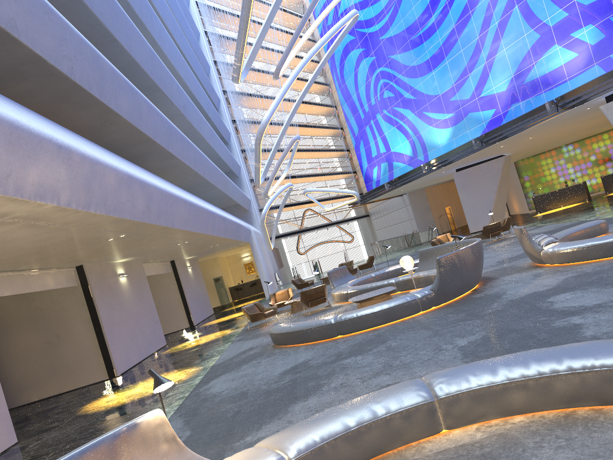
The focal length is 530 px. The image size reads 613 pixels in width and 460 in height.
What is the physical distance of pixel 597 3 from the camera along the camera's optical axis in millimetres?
19386

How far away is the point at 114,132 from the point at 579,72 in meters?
17.6

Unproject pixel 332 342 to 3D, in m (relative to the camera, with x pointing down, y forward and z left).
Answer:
(1.86, 10.51, -0.52)

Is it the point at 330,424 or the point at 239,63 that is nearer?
the point at 330,424

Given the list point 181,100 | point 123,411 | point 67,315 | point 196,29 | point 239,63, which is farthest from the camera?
point 196,29

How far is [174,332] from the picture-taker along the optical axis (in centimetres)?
2601

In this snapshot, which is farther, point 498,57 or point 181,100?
point 498,57

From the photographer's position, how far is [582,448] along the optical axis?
3.65 m

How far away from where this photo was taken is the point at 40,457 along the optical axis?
8345mm

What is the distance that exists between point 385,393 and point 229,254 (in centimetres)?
3590

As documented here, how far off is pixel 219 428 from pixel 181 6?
1282 inches

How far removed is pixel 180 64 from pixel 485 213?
19.6 metres

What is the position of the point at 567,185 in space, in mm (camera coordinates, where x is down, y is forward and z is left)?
(-3729, 31544, -15500)

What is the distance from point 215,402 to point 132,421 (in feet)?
14.6

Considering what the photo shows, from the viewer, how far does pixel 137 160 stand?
18876 mm

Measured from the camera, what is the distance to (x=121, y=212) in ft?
31.9

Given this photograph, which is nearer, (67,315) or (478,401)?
(478,401)

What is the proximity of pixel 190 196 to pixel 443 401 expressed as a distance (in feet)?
44.7

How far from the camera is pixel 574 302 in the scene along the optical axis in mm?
7778

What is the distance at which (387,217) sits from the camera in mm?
53568

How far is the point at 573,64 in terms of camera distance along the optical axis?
21.0 metres

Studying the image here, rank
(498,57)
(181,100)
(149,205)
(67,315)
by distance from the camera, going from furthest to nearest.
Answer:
(498,57), (181,100), (67,315), (149,205)

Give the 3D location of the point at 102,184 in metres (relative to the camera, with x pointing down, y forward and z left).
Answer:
(-1.04, 8.64, 3.33)
